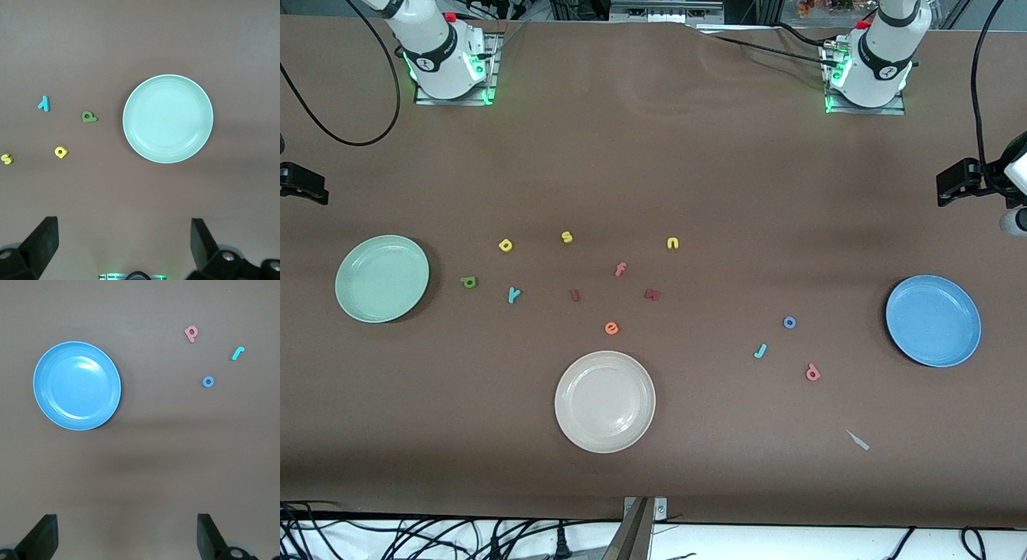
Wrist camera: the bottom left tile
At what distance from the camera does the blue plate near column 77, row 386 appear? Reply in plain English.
In camera coordinates, the blue plate near column 77, row 386 has a depth of 21.5 in.
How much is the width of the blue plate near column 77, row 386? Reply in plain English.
The real width of the blue plate near column 77, row 386 is roughly 7.8 in.
